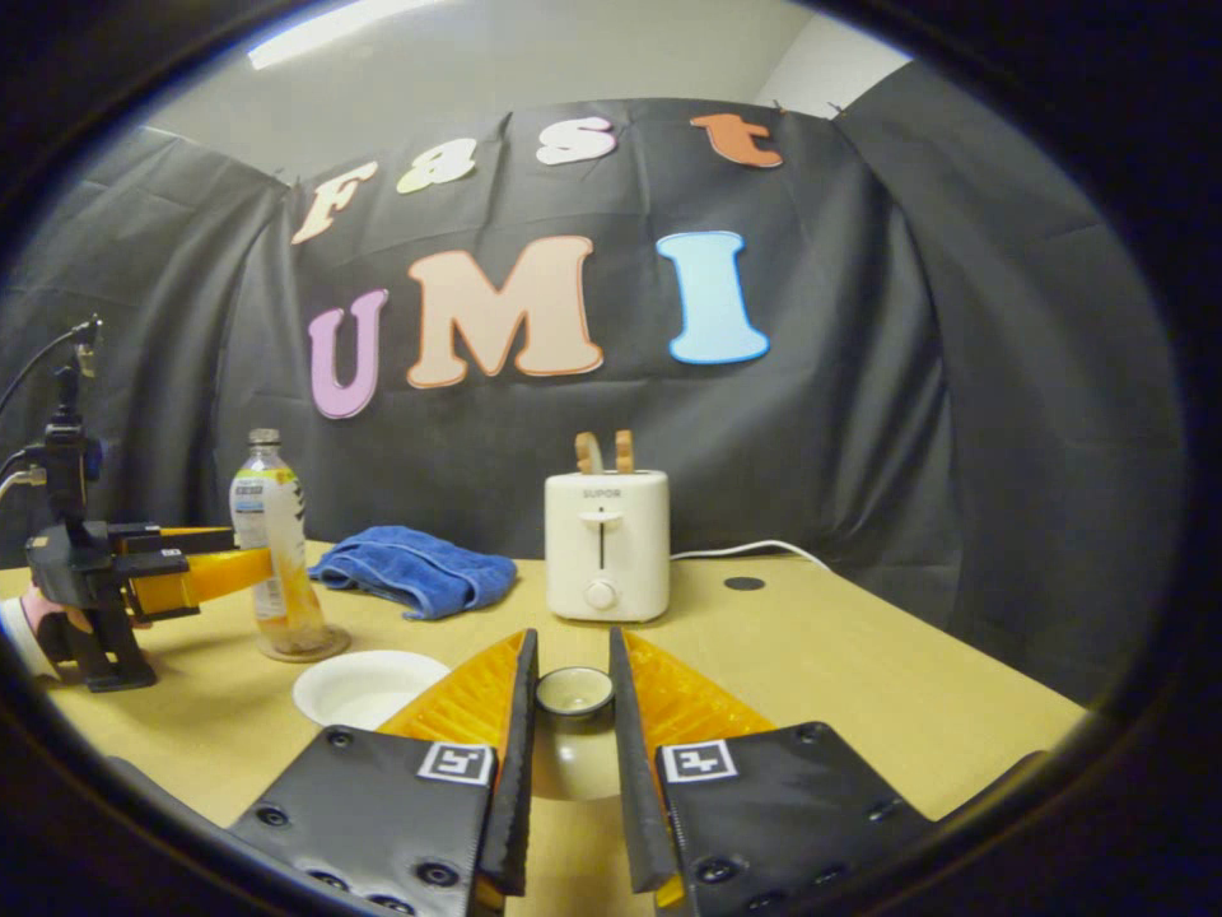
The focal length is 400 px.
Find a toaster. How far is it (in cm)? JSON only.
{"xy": [607, 548], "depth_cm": 40.3}
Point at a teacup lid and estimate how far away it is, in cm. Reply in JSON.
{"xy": [574, 694], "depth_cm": 11.7}
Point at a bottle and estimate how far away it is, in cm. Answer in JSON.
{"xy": [278, 548], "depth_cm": 26.5}
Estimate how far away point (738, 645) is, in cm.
32.7
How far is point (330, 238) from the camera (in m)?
0.806
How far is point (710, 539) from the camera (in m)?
0.664
